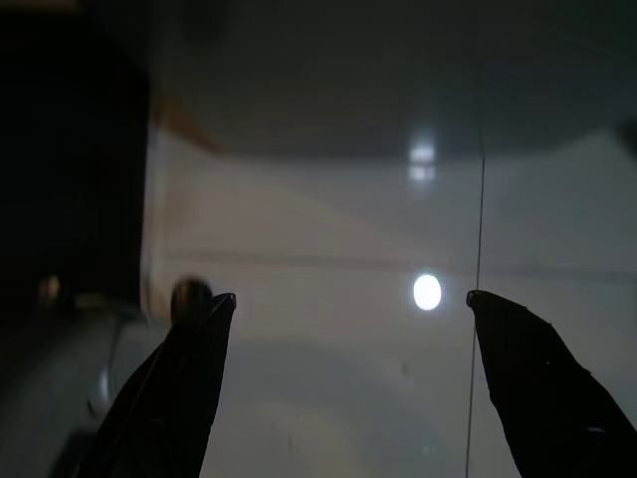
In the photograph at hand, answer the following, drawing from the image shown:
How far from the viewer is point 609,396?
73 mm

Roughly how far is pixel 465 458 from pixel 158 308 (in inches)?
20.10

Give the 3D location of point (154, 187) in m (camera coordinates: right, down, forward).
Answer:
(-0.259, -0.073, 0.636)

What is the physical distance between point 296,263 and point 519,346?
0.540 m

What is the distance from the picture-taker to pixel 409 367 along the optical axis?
61.0cm

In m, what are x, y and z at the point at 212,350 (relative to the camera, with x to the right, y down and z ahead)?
(-0.025, 0.027, 0.094)

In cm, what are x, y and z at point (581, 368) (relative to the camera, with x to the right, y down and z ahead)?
(5.1, 2.6, 7.8)

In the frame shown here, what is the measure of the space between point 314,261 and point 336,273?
4.0 cm

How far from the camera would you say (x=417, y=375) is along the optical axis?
609 mm

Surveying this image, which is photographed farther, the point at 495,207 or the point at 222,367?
the point at 495,207

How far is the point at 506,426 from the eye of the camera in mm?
90

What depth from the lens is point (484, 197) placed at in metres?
0.621

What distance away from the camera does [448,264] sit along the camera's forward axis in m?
0.615

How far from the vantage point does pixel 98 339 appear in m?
0.303

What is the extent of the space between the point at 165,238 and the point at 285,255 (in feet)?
0.614

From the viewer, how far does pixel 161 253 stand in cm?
62.3

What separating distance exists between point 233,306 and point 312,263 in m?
0.514

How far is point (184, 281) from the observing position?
24.29 inches

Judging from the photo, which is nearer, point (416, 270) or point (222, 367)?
point (222, 367)

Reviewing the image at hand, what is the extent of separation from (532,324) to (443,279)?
54.5 centimetres
